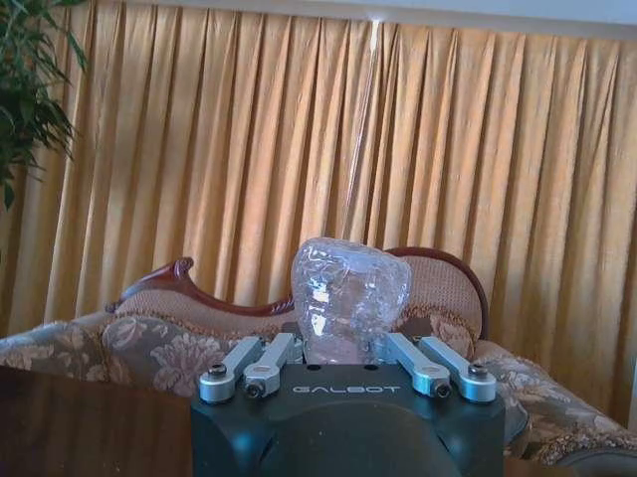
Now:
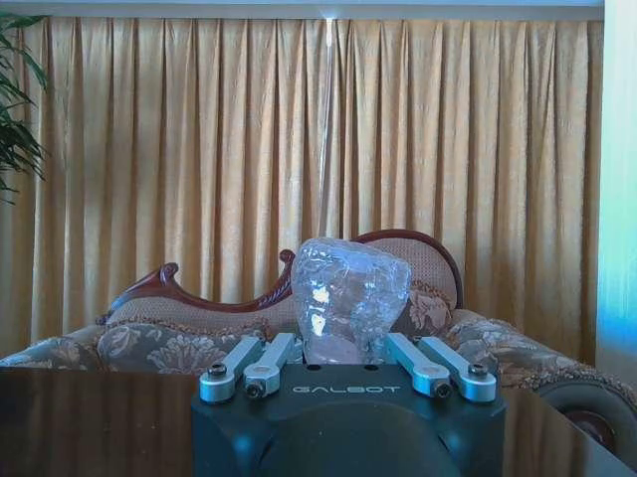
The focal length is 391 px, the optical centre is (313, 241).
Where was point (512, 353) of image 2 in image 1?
[542, 403]
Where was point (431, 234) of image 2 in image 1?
[459, 255]
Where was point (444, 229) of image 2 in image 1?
[474, 251]
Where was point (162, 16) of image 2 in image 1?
[207, 7]
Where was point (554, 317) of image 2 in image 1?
[585, 359]
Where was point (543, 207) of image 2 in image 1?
[585, 239]
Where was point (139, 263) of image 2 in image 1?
[157, 254]
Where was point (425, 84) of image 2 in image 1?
[470, 98]
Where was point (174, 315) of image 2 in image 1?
[183, 312]
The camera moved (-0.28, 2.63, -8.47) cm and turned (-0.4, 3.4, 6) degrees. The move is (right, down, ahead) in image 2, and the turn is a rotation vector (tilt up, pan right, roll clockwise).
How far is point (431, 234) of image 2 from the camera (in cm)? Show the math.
In image 1: (459, 255)
Lens distortion: small
Corrected for the turn = (459, 255) rotated by (0.4, -3.4, -6) degrees = (434, 238)
Shift in y = 238 − 234 = 4 px, too small to triangulate
Depth ≈ 234.8 cm
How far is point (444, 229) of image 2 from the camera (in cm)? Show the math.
In image 1: (474, 251)
Lens distortion: small
Corrected for the turn = (474, 251) rotated by (0.4, -3.4, -6) degrees = (448, 233)
Shift in x = 448 − 444 = 4 px, too small to triangulate
Depth ≈ 236.4 cm
